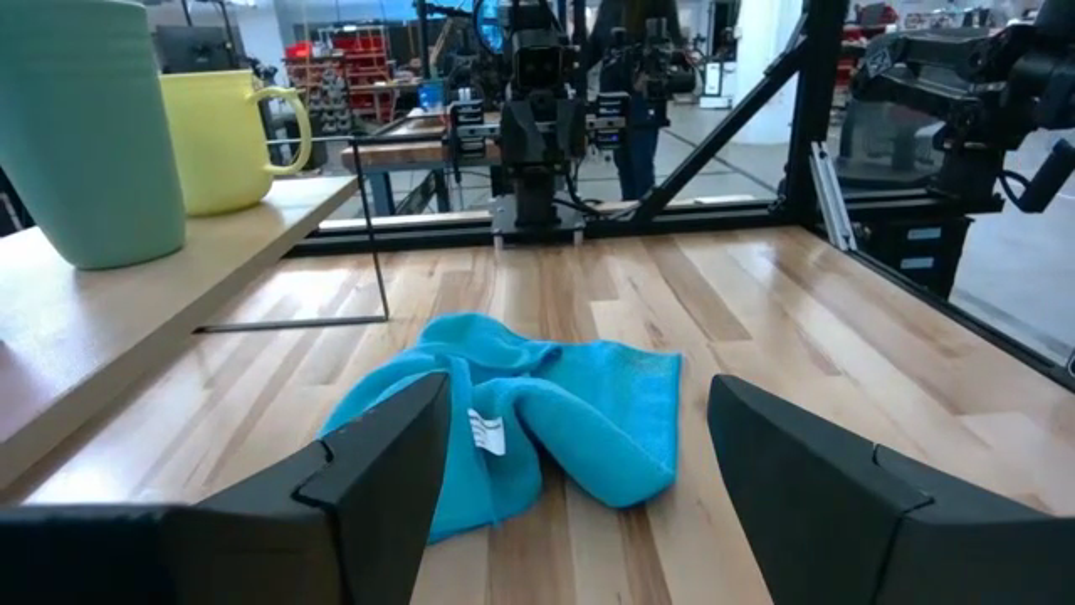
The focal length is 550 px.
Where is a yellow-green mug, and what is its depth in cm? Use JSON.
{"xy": [225, 167], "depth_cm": 36.6}
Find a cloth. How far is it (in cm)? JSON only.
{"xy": [558, 395], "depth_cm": 30.8}
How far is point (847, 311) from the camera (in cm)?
51.2
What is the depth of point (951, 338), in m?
0.456
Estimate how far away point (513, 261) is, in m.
0.686
